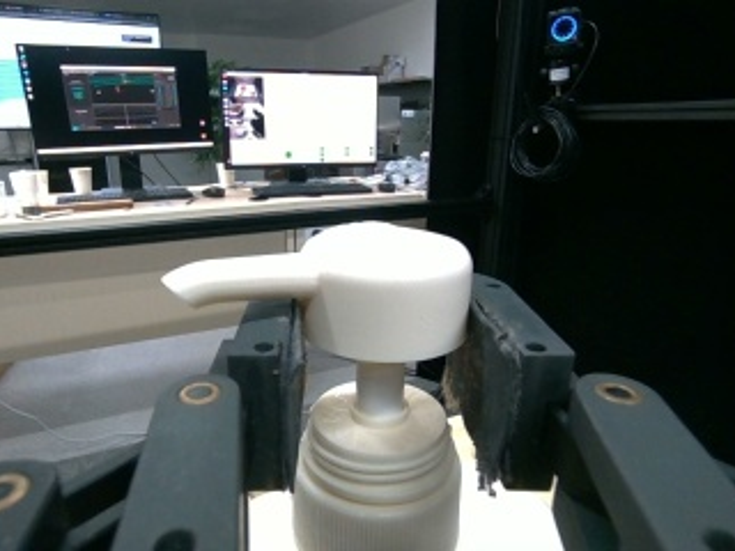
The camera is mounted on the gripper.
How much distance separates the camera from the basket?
I can't tell, because I don't see any basket.

